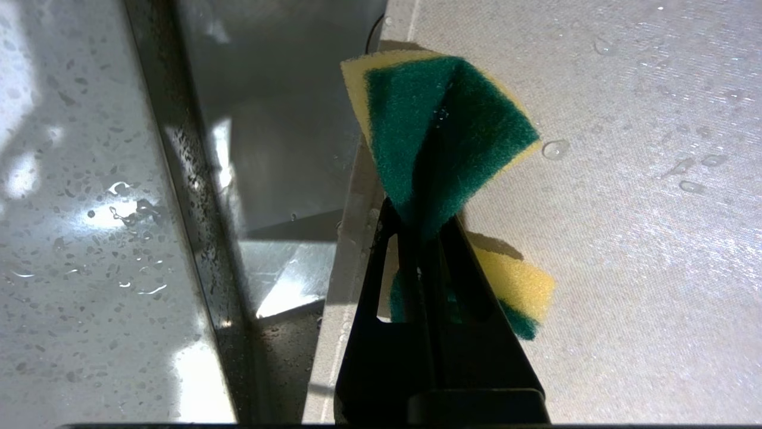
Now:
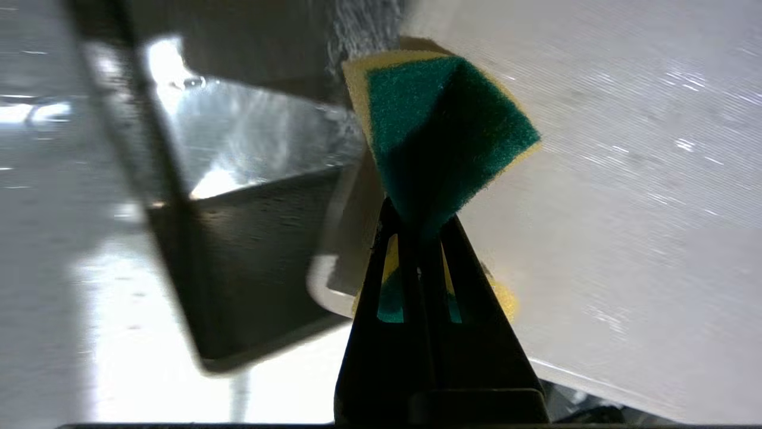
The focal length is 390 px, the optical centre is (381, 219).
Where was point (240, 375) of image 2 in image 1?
out of view
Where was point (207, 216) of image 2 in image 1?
[265, 334]
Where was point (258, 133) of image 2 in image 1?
[310, 256]
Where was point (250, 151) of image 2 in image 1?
[304, 272]
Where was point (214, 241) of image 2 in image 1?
[271, 361]
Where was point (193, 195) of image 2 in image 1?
[254, 315]
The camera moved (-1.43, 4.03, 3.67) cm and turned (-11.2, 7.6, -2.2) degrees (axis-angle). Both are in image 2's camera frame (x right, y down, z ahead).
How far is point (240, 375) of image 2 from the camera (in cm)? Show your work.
In image 1: out of view, so can't triangulate
Depth by eye ~ 23.7 cm
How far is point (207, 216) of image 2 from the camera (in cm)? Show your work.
In image 1: (265, 334)
Lens distortion: small
With the camera's turn undone = (265, 334) rotated by (11.2, -7.6, 2.2) degrees = (208, 253)
Parallax in y = 253 - 216 = 37 px
Pixels from centre = 253 - 219 = 34 px
Depth = (focal length * move down - pixels from centre * move ahead) / parallax = (390 * 4.03 - 34 * 3.67) / 37 = (1571.7 - 124.78) / 37 = 1446.92 / 37 = 39.1 cm
